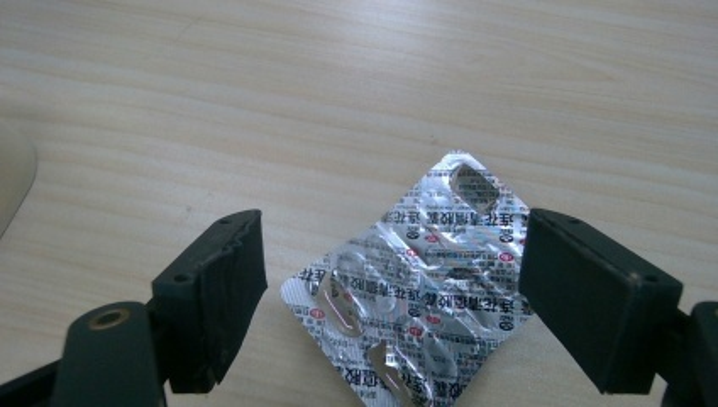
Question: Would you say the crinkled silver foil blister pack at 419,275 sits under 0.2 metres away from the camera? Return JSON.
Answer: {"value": true}

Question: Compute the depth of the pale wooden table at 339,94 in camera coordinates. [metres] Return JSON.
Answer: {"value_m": 0.164}

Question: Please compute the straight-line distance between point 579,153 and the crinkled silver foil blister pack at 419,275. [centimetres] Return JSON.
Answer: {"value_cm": 9.1}

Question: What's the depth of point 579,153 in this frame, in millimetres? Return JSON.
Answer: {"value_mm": 153}

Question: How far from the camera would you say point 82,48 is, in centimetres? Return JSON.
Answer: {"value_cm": 17.3}

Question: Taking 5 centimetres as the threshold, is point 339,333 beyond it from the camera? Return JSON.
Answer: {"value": true}

